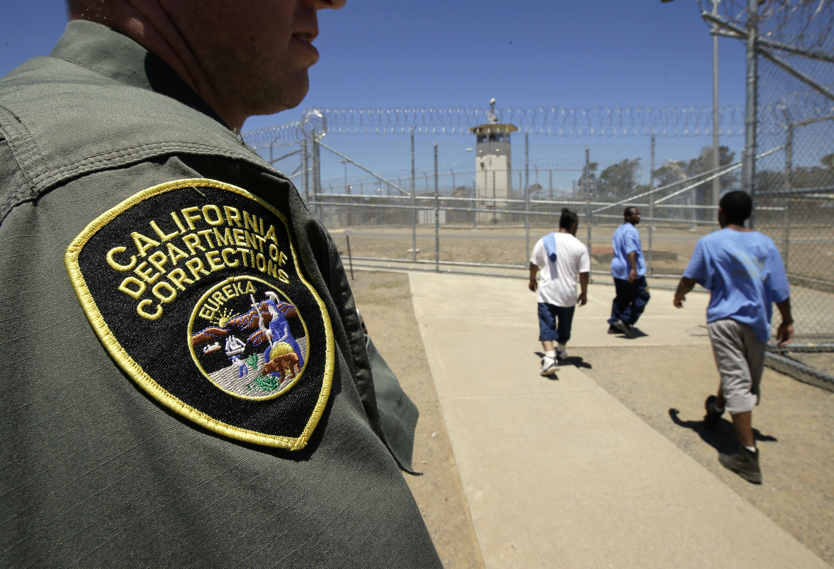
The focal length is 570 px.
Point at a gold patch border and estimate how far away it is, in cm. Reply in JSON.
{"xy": [141, 373], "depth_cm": 21.2}
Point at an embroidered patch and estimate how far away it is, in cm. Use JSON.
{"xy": [207, 309], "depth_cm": 22.2}
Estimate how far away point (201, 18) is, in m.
0.29
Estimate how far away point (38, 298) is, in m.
0.21
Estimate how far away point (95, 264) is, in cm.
21.6
